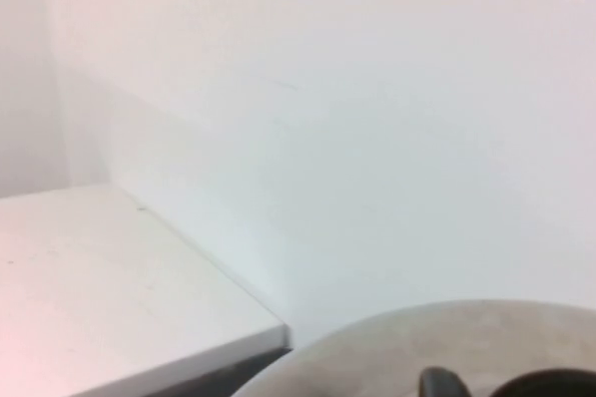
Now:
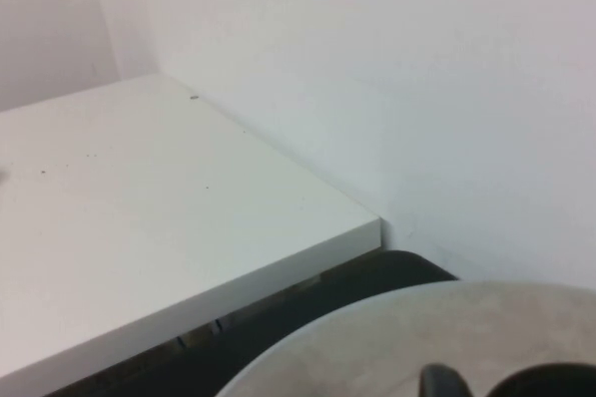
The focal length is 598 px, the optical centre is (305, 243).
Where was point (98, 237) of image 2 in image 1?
[58, 324]
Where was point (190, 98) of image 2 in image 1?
[137, 209]
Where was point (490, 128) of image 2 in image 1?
[356, 270]
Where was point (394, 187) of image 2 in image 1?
[295, 300]
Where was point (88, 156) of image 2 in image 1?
[48, 253]
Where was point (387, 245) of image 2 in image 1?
[289, 344]
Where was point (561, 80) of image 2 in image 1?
[395, 248]
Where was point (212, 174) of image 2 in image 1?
[154, 277]
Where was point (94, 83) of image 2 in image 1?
[46, 182]
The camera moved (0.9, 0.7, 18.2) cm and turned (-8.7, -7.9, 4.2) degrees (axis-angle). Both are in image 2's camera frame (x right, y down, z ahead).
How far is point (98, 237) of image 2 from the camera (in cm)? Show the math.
In image 1: (58, 324)
Lens distortion: small
Corrected for the turn = (58, 324) rotated by (8.7, 7.9, -4.2) degrees = (155, 245)
Shift in x = 155 - 98 = 57 px
Pixels from centre = 155 - 305 = -150 px
Depth = (focal length * move right - pixels from centre * move ahead) / shift = (598 * 0.9 - (-150) * 18.2) / 57 = (538.2 - (-2730)) / 57 = 3268.2 / 57 = 57.3 cm
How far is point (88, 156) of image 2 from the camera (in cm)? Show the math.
In image 1: (48, 253)
Lens distortion: small
Corrected for the turn = (48, 253) rotated by (8.7, 7.9, -4.2) degrees = (138, 179)
Shift in x = 138 - 88 = 50 px
Pixels from centre = 138 - 305 = -167 px
Depth = (focal length * move right - pixels from centre * move ahead) / shift = (598 * 0.9 - (-167) * 18.2) / 50 = (538.2 - (-3039.4)) / 50 = 3577.6 / 50 = 71.6 cm
